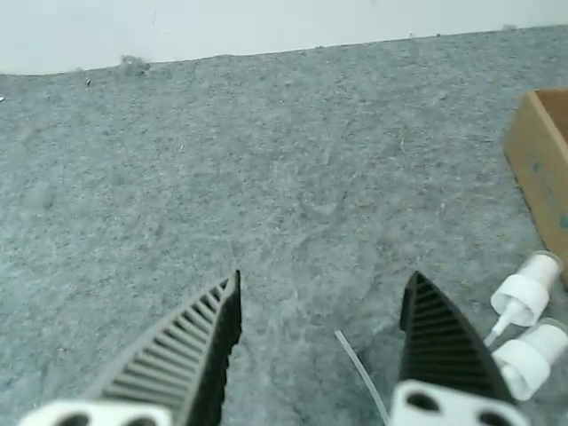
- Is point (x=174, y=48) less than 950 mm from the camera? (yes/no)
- Yes
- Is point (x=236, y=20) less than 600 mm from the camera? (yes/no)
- Yes
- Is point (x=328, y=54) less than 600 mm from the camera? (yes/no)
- Yes
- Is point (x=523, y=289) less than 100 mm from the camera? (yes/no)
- No
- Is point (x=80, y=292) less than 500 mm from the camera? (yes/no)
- Yes
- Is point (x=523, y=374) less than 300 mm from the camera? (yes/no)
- Yes
